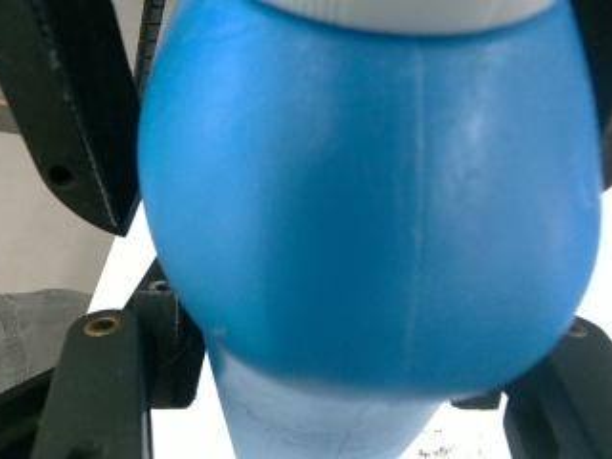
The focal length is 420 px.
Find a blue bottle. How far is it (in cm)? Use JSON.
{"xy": [371, 178], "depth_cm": 4.7}
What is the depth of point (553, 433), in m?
0.06
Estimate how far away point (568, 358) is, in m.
0.07
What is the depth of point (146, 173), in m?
0.06
